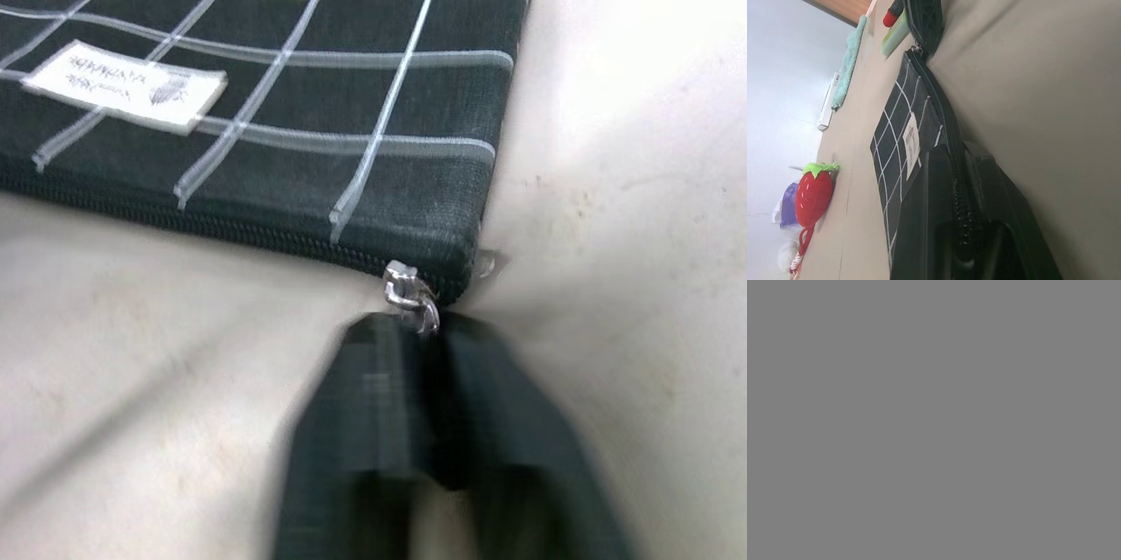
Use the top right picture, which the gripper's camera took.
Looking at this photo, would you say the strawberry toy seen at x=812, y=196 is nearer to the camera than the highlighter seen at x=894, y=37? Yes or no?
no

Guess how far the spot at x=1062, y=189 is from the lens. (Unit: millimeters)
80 millimeters

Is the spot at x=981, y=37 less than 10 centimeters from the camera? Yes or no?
no

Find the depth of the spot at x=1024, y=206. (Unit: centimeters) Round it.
7 centimeters

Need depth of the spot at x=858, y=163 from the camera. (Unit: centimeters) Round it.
32 centimeters

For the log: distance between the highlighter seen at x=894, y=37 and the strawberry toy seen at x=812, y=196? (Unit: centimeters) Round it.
28 centimeters

